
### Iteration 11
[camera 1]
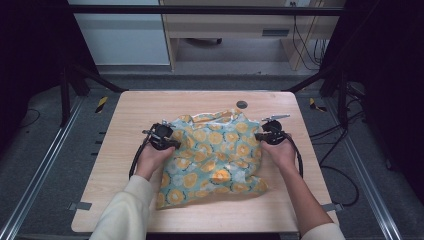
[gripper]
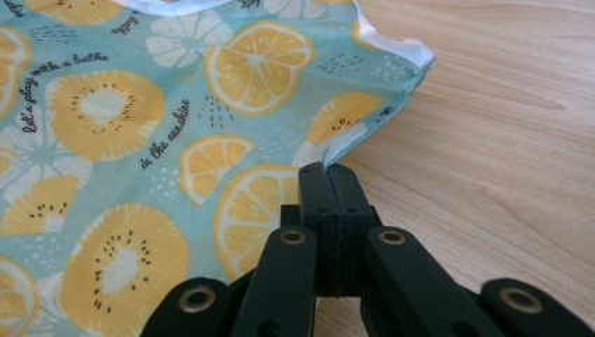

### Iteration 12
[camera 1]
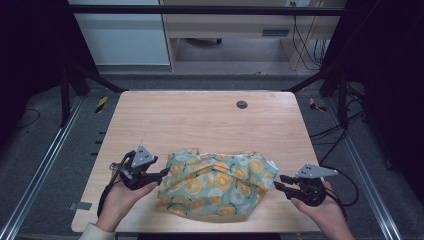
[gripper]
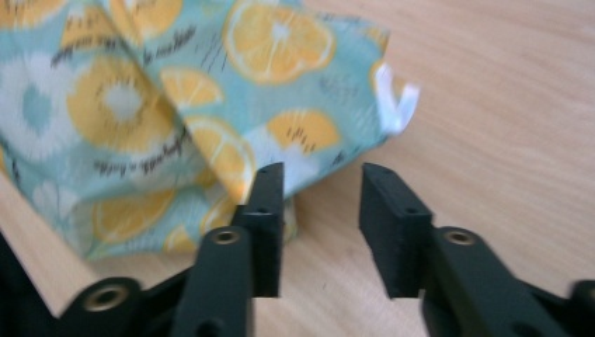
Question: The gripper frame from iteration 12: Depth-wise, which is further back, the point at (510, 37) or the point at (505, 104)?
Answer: the point at (510, 37)

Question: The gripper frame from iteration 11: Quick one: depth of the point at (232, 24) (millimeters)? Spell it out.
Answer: one hundred eighty-nine millimetres

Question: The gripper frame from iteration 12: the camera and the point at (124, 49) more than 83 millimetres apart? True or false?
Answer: true

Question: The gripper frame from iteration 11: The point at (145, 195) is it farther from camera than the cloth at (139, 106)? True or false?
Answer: false

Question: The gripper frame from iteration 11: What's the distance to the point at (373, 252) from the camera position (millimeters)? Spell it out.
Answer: sixty-seven millimetres

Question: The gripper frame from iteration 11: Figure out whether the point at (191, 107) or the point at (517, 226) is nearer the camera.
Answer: the point at (517, 226)

